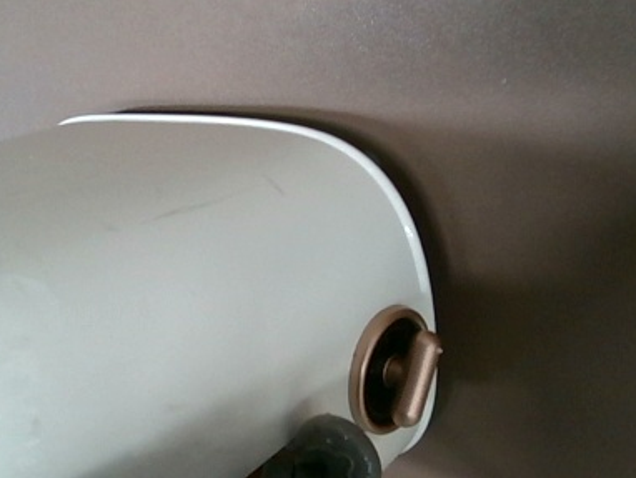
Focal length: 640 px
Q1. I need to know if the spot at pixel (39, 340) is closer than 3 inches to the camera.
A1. no

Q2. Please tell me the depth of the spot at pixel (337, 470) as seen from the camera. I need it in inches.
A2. 6.1 inches from the camera.

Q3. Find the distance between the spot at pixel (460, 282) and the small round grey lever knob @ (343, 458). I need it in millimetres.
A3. Best guess: 89 millimetres.

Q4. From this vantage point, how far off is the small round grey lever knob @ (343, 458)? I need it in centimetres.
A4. It's 15.4 centimetres away.

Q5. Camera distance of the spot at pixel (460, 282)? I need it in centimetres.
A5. 22.1 centimetres or so.

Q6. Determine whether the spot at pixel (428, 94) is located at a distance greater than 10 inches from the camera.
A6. no

